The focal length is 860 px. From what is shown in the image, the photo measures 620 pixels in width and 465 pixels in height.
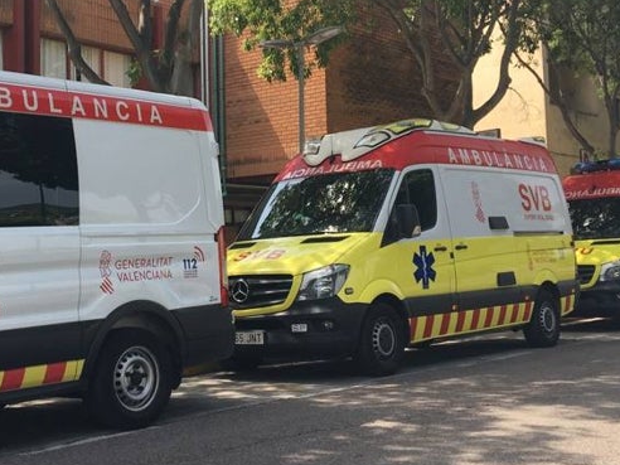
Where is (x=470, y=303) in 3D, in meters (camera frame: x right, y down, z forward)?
(1.96, 0.86, 10.42)

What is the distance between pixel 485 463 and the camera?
221 inches

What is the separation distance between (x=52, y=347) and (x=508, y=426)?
353 cm

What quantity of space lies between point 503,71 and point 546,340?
18.7 feet

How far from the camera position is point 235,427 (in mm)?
6940

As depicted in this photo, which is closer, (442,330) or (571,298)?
(442,330)

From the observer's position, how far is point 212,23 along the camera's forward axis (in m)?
14.7

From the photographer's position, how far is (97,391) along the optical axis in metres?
6.75

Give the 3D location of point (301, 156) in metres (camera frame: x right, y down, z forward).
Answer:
(-0.10, -0.95, 10.81)

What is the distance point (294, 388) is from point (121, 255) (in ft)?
9.22

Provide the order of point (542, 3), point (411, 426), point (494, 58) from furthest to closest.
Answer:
1. point (494, 58)
2. point (542, 3)
3. point (411, 426)

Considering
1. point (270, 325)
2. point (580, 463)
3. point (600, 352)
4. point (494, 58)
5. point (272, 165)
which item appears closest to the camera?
point (580, 463)

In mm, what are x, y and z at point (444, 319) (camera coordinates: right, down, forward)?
(1584, 1026, 10084)

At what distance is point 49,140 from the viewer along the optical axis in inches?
258

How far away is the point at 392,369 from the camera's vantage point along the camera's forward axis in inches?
370

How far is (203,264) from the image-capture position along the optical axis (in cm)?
752

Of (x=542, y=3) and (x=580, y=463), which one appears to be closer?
(x=580, y=463)

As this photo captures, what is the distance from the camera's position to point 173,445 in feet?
20.8

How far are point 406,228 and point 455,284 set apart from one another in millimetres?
1217

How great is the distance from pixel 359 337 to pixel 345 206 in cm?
160

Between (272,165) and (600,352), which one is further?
(272,165)

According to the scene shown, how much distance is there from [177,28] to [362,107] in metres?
8.83

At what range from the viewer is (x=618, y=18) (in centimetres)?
1721
